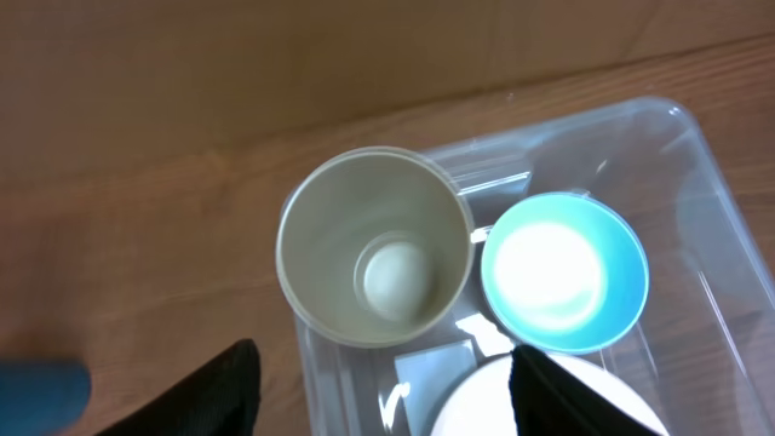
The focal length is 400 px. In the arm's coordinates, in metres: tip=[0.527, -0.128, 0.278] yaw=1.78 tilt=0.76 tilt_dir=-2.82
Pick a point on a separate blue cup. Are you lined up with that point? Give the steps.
Separate blue cup: at (563, 256)
Where the gripper would land if lowered straight down: (419, 343)
Error right in the image ≈ 0.126 m
Error up in the image ≈ 0.073 m
Image right, in the arm's axes = (cos(yaw), sin(yaw)) = (cos(1.78), sin(1.78)) = (-0.208, 0.978)
Image up, in the arm's axes = (-sin(yaw), cos(yaw)) = (-0.978, -0.208)
Move = error right * image right + error up * image up = 0.126 * (-0.208, 0.978) + 0.073 * (-0.978, -0.208) = (-0.098, 0.108) m
Target = tip + move = (0.527, -0.128) + (-0.098, 0.108) = (0.429, -0.020) m
Length of the move = sqrt((-0.098)^2 + 0.108^2) = 0.146 m
Lined up (within 0.02 m)? 0.146 >= 0.02, so no
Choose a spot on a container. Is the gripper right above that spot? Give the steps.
Container: at (623, 151)
Where the gripper would land if lowered straight down: (419, 343)
Error right in the image ≈ 0.153 m
Error up in the image ≈ 0.135 m
Image right, in the arm's axes = (cos(yaw), sin(yaw)) = (cos(1.78), sin(1.78)) = (-0.208, 0.978)
Image up, in the arm's axes = (-sin(yaw), cos(yaw)) = (-0.978, -0.208)
Move = error right * image right + error up * image up = 0.153 * (-0.208, 0.978) + 0.135 * (-0.978, -0.208) = (-0.164, 0.122) m
Target = tip + move = (0.527, -0.128) + (-0.164, 0.122) = (0.363, -0.006) m
Length of the move = sqrt((-0.164)^2 + 0.122^2) = 0.204 m
Lined up (within 0.02 m)? 0.204 >= 0.02, so no
